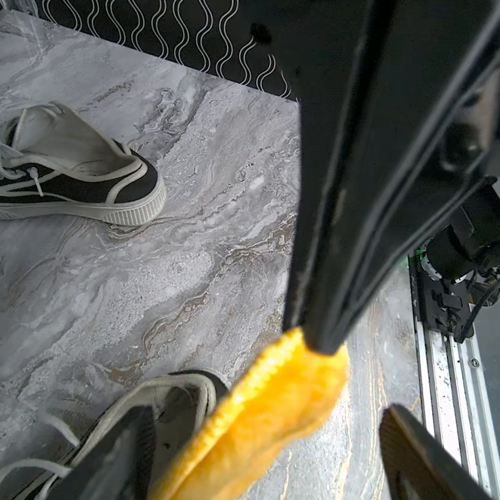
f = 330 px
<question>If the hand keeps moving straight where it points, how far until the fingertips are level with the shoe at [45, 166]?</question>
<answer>approx. 25.1 cm</answer>
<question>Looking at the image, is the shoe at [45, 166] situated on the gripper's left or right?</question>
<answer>left</answer>
